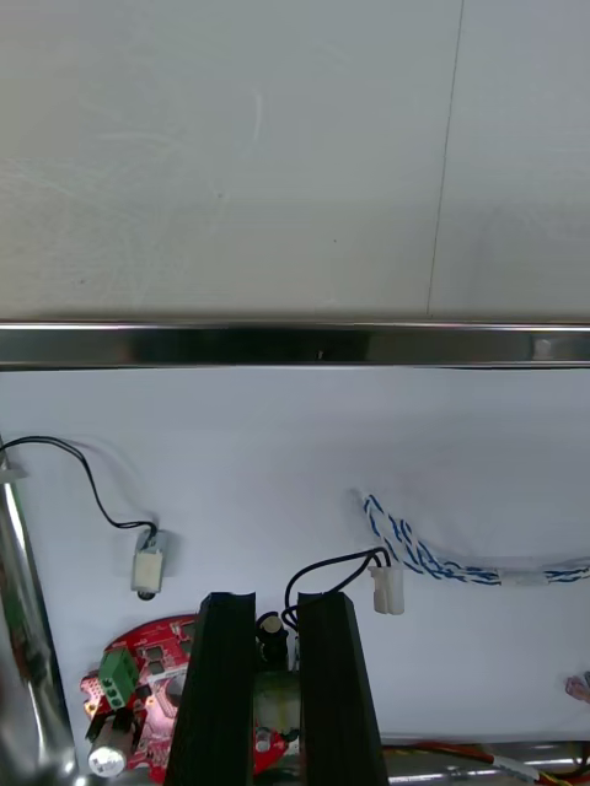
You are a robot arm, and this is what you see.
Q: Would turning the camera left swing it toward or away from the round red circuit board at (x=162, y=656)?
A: toward
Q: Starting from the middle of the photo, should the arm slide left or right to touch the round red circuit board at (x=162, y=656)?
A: left
